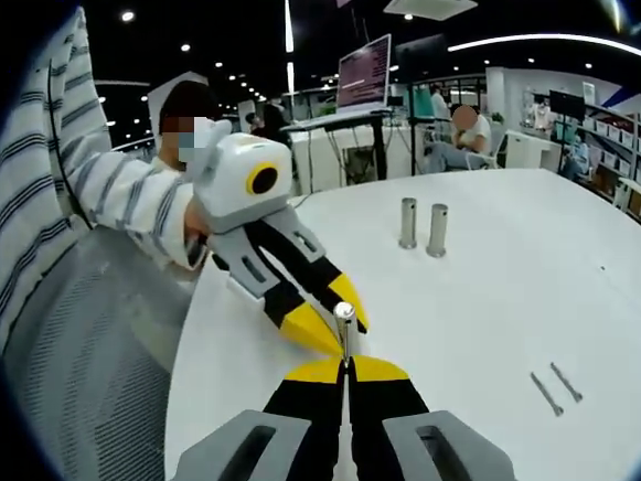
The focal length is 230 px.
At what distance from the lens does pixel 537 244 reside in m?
0.240

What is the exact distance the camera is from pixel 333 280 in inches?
7.04

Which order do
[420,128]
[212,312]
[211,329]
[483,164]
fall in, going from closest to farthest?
1. [211,329]
2. [212,312]
3. [483,164]
4. [420,128]

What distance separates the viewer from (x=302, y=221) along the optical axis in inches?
16.34

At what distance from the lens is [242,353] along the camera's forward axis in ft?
0.629

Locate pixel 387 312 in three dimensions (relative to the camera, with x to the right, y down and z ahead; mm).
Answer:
(63, 69, 208)

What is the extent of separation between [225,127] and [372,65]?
620 millimetres

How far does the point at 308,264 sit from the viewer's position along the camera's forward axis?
0.183 m

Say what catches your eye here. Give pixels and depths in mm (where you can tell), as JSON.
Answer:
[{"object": "held metal pin", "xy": [342, 313], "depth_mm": 137}, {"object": "thin cotter pin", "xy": [344, 340]}]

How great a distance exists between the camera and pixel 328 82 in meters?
4.447

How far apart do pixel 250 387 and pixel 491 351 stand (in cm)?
20.5

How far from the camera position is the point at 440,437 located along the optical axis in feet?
0.126

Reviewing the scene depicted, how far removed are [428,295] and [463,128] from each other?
212.0cm

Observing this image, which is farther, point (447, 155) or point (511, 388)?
point (447, 155)

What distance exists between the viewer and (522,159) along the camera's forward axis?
2088 millimetres

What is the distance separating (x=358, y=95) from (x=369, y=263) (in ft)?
2.070

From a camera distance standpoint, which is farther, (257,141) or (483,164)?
(483,164)

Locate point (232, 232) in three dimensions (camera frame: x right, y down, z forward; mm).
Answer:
(-70, -7, 175)
